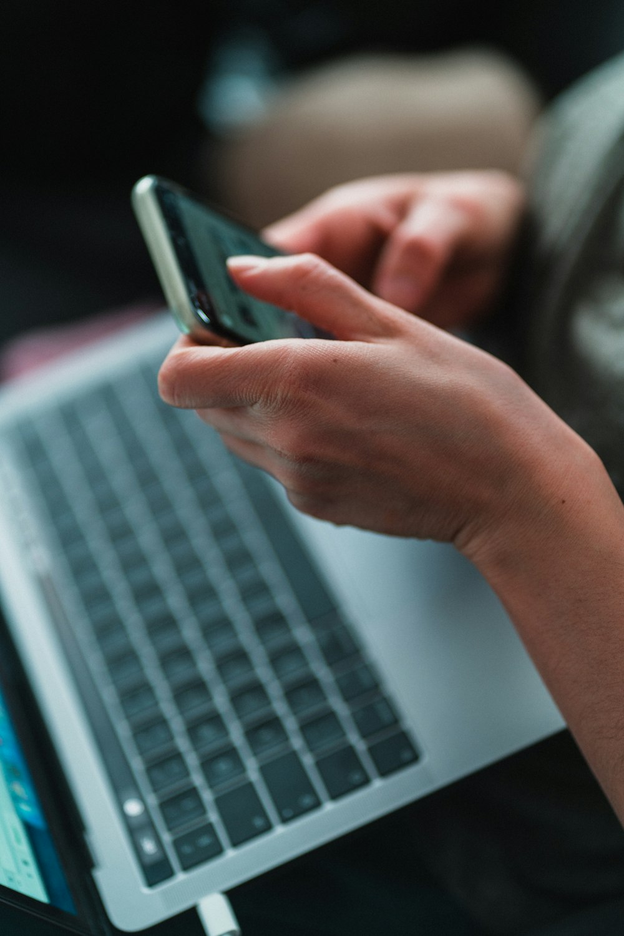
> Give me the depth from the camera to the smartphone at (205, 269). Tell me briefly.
It's 38.8 cm away.
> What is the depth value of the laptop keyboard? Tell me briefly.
The laptop keyboard sits about 47.9 cm away.
